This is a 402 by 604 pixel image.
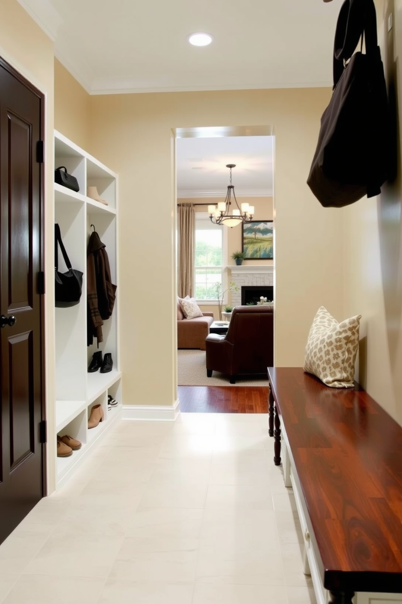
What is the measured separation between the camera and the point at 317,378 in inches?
104

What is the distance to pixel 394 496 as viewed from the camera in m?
1.25

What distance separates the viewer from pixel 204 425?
367 centimetres

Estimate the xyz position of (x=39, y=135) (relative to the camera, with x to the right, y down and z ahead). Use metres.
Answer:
(-0.82, -0.84, 2.34)

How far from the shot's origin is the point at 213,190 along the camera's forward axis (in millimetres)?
8906

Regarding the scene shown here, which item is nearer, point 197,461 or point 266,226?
point 197,461

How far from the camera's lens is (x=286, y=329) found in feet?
12.1

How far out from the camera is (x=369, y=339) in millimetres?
2359

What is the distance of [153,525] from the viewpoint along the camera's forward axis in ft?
7.07

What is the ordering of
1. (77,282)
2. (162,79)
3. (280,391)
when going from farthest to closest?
1. (162,79)
2. (77,282)
3. (280,391)

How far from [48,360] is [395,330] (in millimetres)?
1709

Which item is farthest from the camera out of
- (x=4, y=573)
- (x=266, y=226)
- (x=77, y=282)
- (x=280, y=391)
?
(x=266, y=226)

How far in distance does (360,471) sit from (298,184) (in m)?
2.70

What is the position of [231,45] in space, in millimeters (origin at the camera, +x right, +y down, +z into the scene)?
(208, -1740, 3137)

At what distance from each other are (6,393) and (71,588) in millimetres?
822

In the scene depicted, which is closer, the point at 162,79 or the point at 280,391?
the point at 280,391

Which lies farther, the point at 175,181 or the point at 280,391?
the point at 175,181

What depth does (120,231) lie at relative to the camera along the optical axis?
3814 mm

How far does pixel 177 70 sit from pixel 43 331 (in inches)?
91.6

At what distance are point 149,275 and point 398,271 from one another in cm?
229

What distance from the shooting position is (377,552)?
3.29 feet

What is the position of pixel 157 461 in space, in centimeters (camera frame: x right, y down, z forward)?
(-27, 101, 292)

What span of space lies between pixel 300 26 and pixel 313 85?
76 cm
